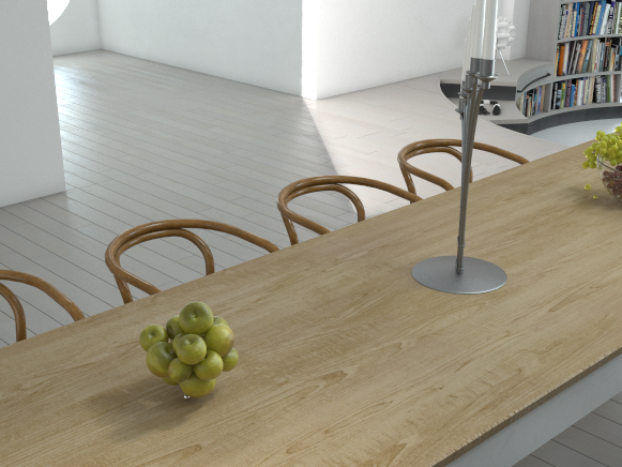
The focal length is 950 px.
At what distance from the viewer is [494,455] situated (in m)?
2.07

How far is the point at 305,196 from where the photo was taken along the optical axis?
18.9ft

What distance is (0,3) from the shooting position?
17.2ft

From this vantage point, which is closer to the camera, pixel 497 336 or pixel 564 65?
pixel 497 336

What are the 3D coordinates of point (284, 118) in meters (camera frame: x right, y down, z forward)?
(-0.21, -0.91, 7.52)

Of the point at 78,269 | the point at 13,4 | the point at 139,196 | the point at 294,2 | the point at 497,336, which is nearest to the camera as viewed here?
the point at 497,336

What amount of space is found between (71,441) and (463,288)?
1156 millimetres

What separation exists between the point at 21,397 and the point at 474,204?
174 cm

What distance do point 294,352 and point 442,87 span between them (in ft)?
22.9

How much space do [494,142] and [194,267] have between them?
2.97 m

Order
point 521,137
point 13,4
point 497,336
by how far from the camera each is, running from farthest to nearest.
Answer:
point 521,137
point 13,4
point 497,336

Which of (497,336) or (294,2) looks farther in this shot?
(294,2)

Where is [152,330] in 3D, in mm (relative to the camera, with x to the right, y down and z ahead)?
(-340, 208, 2023)

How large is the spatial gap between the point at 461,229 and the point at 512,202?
2.35 ft

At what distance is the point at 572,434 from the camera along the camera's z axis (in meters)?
3.36

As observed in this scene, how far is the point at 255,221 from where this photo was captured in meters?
5.35

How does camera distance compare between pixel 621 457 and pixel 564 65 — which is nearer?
pixel 621 457

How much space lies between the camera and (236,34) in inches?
341

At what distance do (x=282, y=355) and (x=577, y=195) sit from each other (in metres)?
1.53

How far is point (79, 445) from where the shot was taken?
188cm

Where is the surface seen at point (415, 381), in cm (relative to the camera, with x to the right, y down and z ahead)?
(23, 33, 212)

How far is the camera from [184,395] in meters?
2.04

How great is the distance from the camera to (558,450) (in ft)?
10.7
